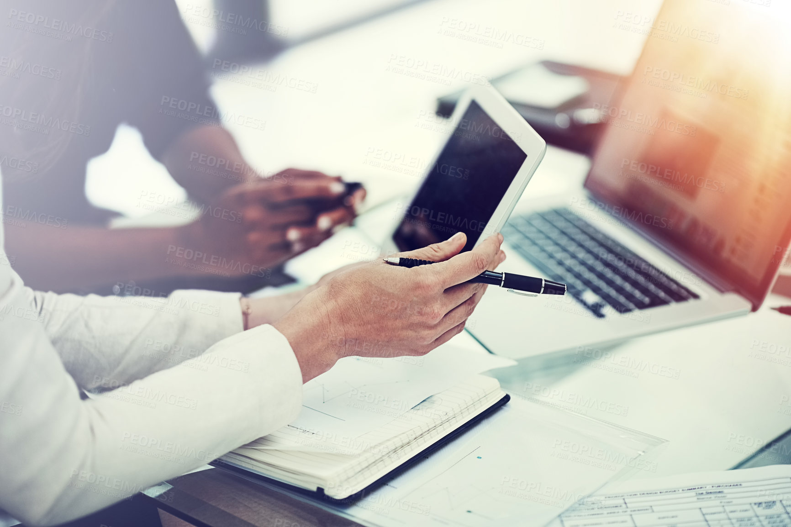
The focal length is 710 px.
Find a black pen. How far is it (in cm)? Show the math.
Pixel: (497, 278)
Endpoints: (384, 260), (565, 291)
Size in the image = √((565 − 384)² + (291 − 260)²) = 184 px
Real size ≈ 12.9 cm
Depth = focal length × real size / size in the image = 710 × 12.9 / 184 = 49.8 cm
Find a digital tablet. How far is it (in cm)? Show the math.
Pixel: (471, 175)
Endpoints: (411, 249), (516, 112)
Size in the image = √((516 − 411)² + (249 − 112)²) = 173 px
Real size ≈ 13.9 cm
Depth = focal length × real size / size in the image = 710 × 13.9 / 173 = 57.0 cm
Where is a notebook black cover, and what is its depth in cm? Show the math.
Pixel: (380, 481)
Endpoints: (211, 464), (510, 398)
Size in the image = √((510 − 211)² + (464 − 398)²) = 306 px
Real size ≈ 18.5 cm
Depth = focal length × real size / size in the image = 710 × 18.5 / 306 = 42.9 cm
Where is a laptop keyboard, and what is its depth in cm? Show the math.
Pixel: (591, 263)
Endpoints: (505, 224), (698, 297)
Size in the image = √((698 − 505)² + (297 − 224)²) = 206 px
Real size ≈ 18.3 cm
Depth = focal length × real size / size in the image = 710 × 18.3 / 206 = 63.1 cm
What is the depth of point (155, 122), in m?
0.855
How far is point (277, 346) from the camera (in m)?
0.448
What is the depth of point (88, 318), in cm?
52.0
